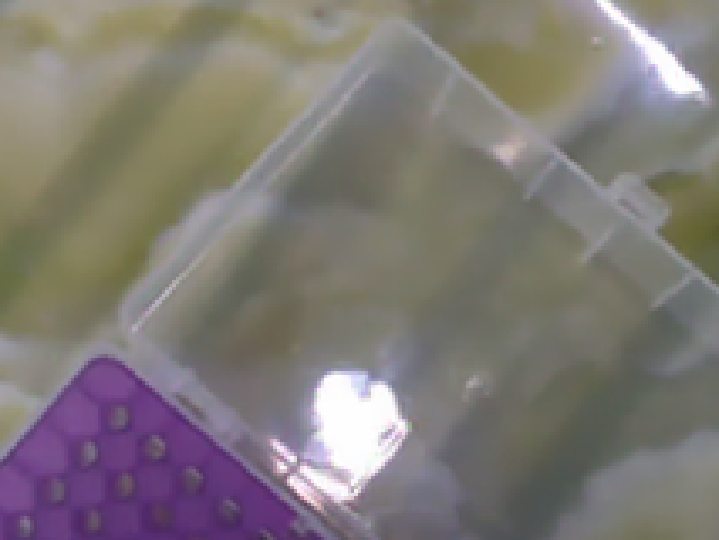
* **the surface at 349,534 distance to camera:** 0.313 meters.
* **estimated depth of the surface at 383,393:** 0.316 meters.
* **distance camera to the surface at 248,302:** 0.319 meters.
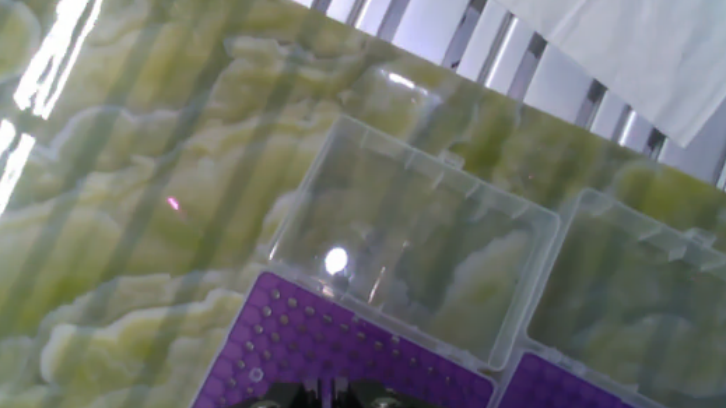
* **the surface at 34,221 distance to camera:** 0.322 meters.
* **estimated depth of the surface at 504,6:** 0.352 meters.
* **distance camera to the surface at 188,197:** 0.328 meters.
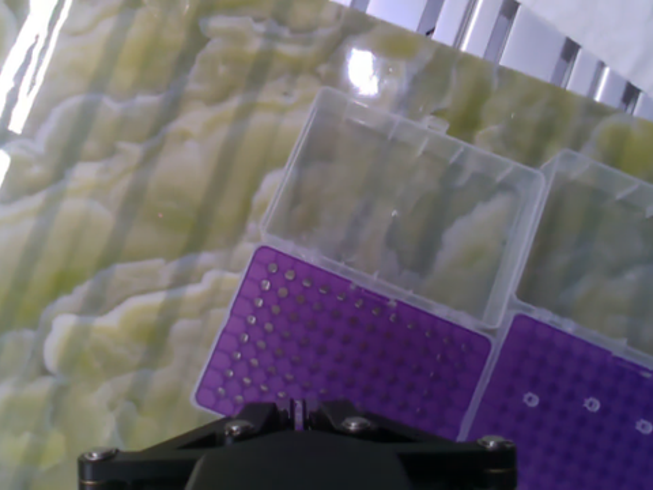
* **the surface at 121,425 distance to camera:** 0.319 meters.
* **estimated depth of the surface at 596,116:** 0.339 meters.
* **distance camera to the surface at 83,252:** 0.324 meters.
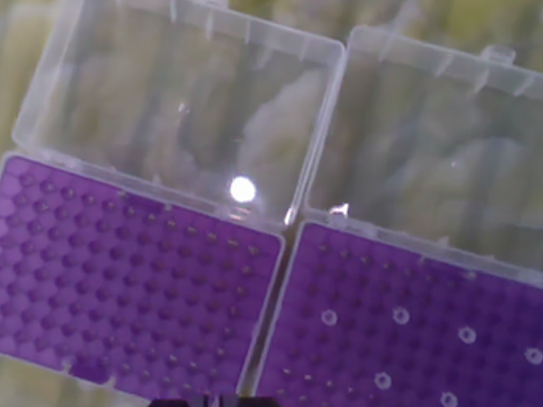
* **the surface at 447,364 distance to camera:** 0.290 meters.
* **estimated depth of the surface at 521,21:** 0.339 meters.
* **distance camera to the surface at 494,265:** 0.336 meters.
